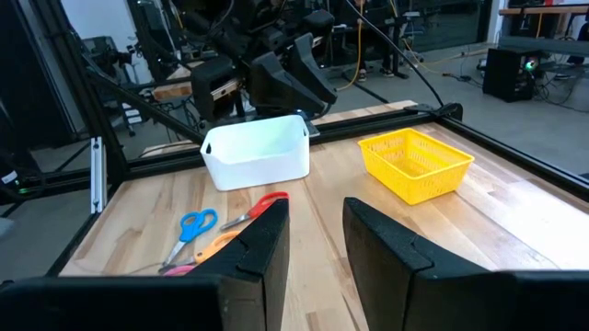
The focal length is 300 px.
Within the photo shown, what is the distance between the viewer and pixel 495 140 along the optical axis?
0.560 meters

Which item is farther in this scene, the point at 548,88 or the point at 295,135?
the point at 548,88

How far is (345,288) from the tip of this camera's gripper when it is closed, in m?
0.260

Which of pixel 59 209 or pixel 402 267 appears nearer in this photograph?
pixel 402 267

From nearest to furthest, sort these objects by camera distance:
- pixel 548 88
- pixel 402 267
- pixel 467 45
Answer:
pixel 402 267 < pixel 548 88 < pixel 467 45

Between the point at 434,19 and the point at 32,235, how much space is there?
5.523 m

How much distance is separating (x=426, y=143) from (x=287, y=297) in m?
0.352

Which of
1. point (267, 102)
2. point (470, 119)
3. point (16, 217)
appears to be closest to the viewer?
point (267, 102)

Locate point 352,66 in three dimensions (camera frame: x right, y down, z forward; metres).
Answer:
(0.838, -1.372, 4.271)

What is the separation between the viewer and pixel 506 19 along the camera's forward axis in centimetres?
321.3

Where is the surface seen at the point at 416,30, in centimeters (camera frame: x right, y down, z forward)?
(192.4, -206.3, 465.4)

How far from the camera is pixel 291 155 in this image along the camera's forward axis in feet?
1.740

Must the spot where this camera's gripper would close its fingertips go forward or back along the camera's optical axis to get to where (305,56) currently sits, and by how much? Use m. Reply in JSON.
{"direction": "forward", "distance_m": 0.208}

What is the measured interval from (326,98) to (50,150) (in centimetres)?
425.3

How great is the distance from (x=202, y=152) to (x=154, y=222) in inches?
5.61

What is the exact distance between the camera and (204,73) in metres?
0.266

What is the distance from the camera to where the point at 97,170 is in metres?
0.574

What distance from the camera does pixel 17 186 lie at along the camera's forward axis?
2.051 ft

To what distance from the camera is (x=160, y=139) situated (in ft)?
10.195

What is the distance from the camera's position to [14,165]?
64.1cm

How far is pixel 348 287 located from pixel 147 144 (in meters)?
3.103

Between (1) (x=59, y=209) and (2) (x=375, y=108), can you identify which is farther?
(1) (x=59, y=209)

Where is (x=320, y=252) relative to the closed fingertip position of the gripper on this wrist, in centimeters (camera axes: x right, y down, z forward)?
(2.5, 9.7, 27.8)

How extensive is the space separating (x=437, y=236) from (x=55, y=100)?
4.202 m

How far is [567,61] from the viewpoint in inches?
116.48

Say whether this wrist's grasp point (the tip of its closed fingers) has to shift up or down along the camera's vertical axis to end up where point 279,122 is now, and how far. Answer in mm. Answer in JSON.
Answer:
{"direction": "up", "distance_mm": 103}

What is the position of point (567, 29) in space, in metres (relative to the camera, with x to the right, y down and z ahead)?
(2.806, -1.361, 3.045)
